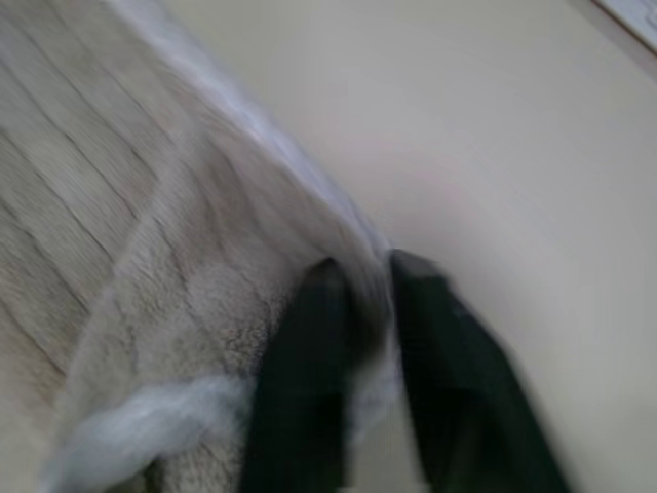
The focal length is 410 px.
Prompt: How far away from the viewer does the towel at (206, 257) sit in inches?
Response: about 3.6 in

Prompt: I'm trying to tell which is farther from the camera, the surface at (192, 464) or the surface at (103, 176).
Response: the surface at (103, 176)

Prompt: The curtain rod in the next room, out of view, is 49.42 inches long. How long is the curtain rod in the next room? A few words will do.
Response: 49.42 inches

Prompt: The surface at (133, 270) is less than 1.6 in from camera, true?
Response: no

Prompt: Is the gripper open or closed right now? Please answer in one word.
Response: Closed

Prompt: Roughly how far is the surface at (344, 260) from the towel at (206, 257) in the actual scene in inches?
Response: about 1.2 in

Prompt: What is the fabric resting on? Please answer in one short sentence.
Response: The fabric is on a plain, pale surface.

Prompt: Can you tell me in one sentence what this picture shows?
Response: A gripper with dark fingers is pinching the edge of a soft, greyish-beige ribbed cloth with a white border, over a plain pale surface.

